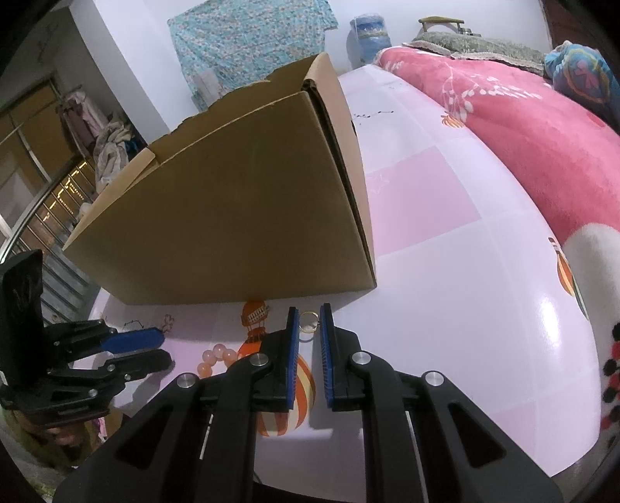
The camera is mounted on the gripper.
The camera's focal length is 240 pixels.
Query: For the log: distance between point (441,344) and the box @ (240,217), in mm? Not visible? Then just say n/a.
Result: 112
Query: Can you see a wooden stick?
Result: nope
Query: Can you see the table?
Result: yep
